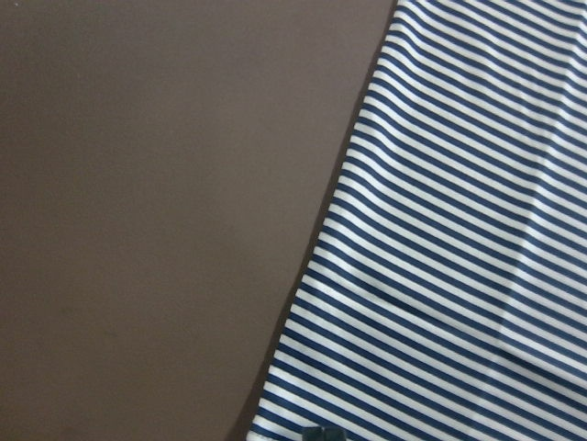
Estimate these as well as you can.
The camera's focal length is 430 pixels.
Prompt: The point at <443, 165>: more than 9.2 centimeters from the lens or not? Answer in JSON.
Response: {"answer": true}

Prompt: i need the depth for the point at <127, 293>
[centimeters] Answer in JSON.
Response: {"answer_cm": 17.4}

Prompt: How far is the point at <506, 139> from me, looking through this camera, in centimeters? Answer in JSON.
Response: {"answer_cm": 19.2}

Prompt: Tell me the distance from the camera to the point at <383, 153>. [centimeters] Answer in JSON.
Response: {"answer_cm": 18.6}

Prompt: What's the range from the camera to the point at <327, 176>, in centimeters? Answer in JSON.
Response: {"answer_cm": 18.6}

